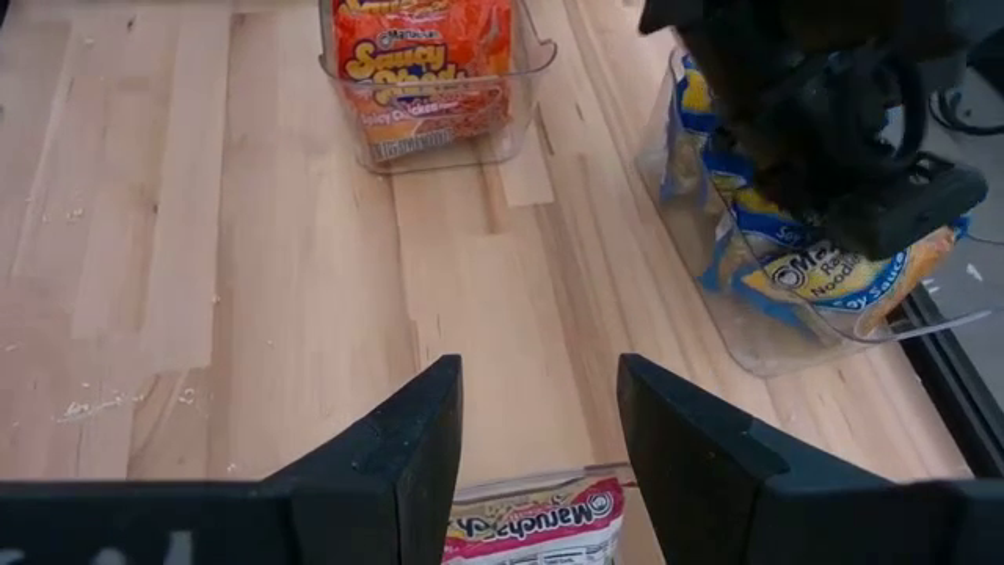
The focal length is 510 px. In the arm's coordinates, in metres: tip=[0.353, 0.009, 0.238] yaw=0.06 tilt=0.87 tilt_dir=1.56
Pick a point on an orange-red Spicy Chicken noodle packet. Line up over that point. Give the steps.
Orange-red Spicy Chicken noodle packet: at (430, 41)
Where the gripper would land: (492, 483)
Offset right in the picture ≈ -0.052 m
Offset up in the picture ≈ 0.310 m
Picture right, in the arm's axes = (cos(yaw), sin(yaw)) = (cos(0.06), sin(0.06)) = (0.998, 0.060)
Picture up, in the arm's axes = (-sin(yaw), cos(yaw)) = (-0.060, 0.998)
Move = offset right · picture right + offset up · picture up = -0.052 · (0.998, 0.060) + 0.310 · (-0.060, 0.998) = (-0.070, 0.306) m
Target = tip + move = (0.353, 0.009) + (-0.070, 0.306) = (0.283, 0.315) m
Length of the move = √((-0.070)² + 0.306²) = 0.314 m
Already lined up (within 0.02 m)? 0.314 ≥ 0.02, so no
